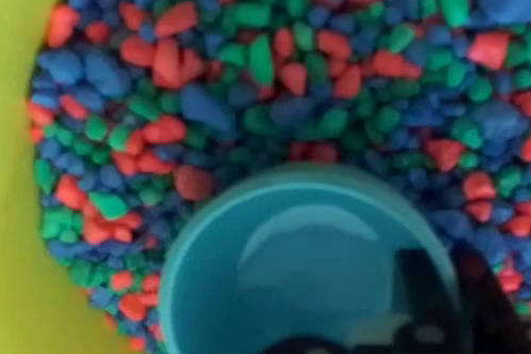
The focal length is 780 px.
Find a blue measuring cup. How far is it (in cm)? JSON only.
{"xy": [278, 278], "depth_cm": 17.6}
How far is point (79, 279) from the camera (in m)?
0.187
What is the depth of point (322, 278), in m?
0.174
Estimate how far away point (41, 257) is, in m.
0.182
